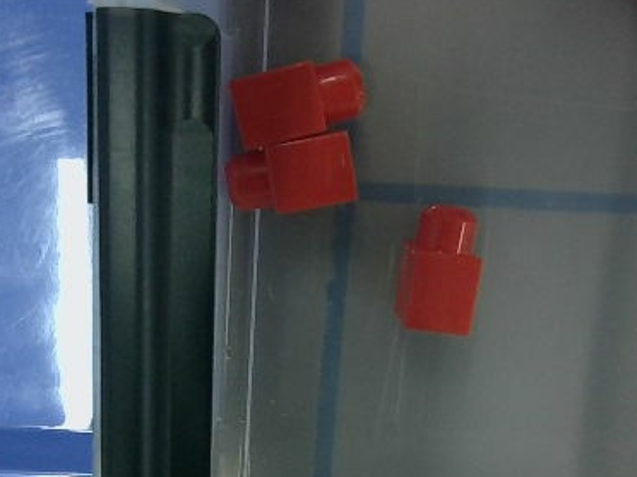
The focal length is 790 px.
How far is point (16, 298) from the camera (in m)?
0.39
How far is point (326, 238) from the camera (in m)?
0.38
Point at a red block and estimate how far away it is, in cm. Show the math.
Location: (442, 269)
Opposite edges: (431, 330), (451, 207)
Size in the image = √((451 - 431)² + (330 - 207)²) = 125 px
Actual size ≈ 5.5 cm
Distance from the camera = focal length × actual size / size in the image = 790 × 5.5 / 125 = 34.8 cm
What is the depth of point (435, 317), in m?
0.35
